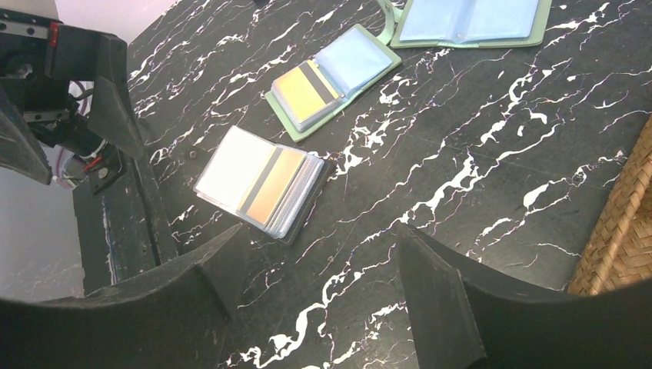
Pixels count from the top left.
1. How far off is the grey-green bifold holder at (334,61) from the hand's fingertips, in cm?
about 32.6 cm
